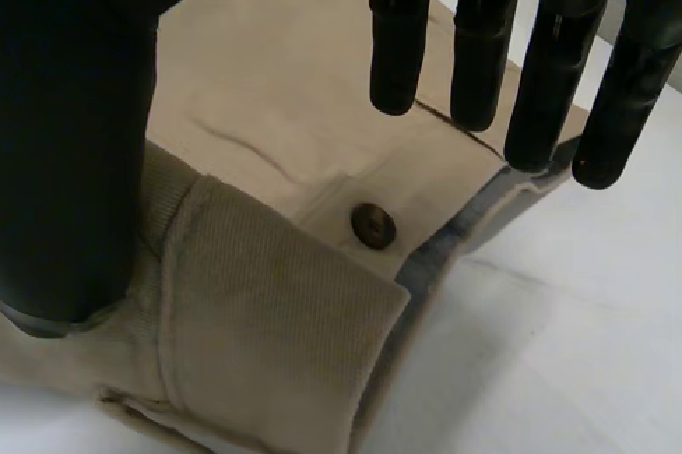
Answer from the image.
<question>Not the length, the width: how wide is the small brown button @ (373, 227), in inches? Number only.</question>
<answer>0.8</answer>
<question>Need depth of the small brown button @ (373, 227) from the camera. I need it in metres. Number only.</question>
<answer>0.209</answer>
